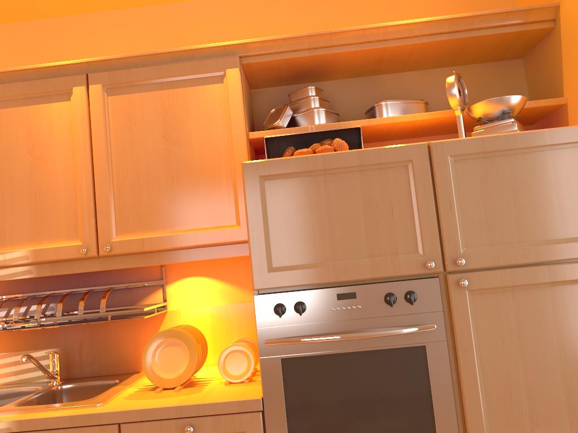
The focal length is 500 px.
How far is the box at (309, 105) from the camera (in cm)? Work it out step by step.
Edges: (289, 107), (329, 102)
True size ≈ 16.8 cm
Size in pixels = √((329 - 289)² + (107 - 102)²) = 40 px
Distance = focal length × true size / size in pixels = 500 × 16.8 / 40 = 210.0 cm
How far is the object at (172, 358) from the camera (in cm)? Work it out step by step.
Edges: (169, 329), (169, 388)
True size ≈ 21.3 cm
Size in pixels = 388 - 329 = 59 px
Distance = focal length × true size / size in pixels = 500 × 21.3 / 59 = 180.5 cm
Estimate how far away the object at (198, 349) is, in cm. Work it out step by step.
Edges: (170, 327), (195, 373)
True size ≈ 19.2 cm
Size in pixels = √((195 - 170)² + (373 - 327)²) = 52 px
Distance = focal length × true size / size in pixels = 500 × 19.2 / 52 = 184.6 cm
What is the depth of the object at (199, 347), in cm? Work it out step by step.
Edges: (176, 325), (198, 371)
True size ≈ 19.1 cm
Size in pixels = √((198 - 176)² + (371 - 325)²) = 51 px
Distance = focal length × true size / size in pixels = 500 × 19.1 / 51 = 187.3 cm
